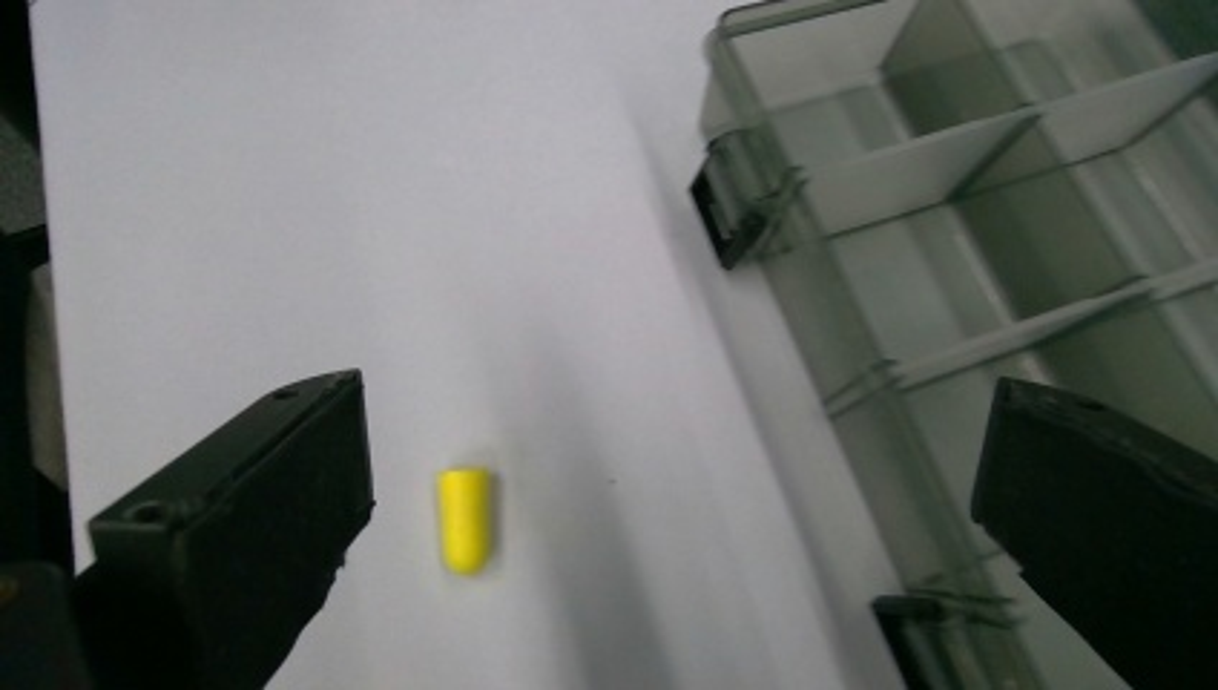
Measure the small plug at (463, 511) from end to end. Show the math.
Real size ≈ 2.4 cm
Opposite edges: (463, 470), (463, 573)
Size in the image = 573 − 470 = 103 px
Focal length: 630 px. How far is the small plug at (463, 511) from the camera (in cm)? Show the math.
Depth = focal length × real size ÷ size in the image = 630 × 2.4 ÷ 103 = 14.7 cm
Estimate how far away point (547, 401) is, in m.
0.169
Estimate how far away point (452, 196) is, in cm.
18.8
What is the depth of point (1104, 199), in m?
0.190
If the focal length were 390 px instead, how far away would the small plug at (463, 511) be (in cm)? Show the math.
Depth = focal length × real size ÷ size in the image = 390 × 2.4 ÷ 103 = 9.1 cm
